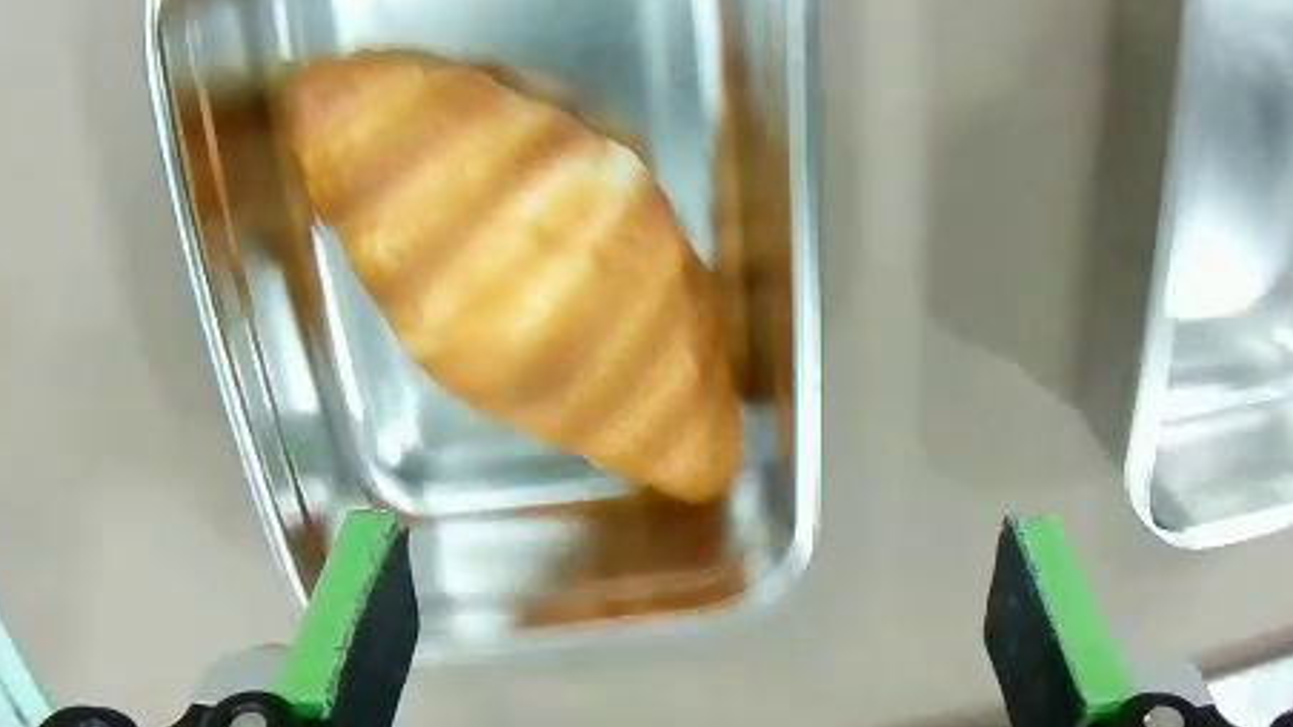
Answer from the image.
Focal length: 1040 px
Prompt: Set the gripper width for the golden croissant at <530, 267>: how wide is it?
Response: 7 centimetres wide.

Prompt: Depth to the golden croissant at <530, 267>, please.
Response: I'd say 21 centimetres.

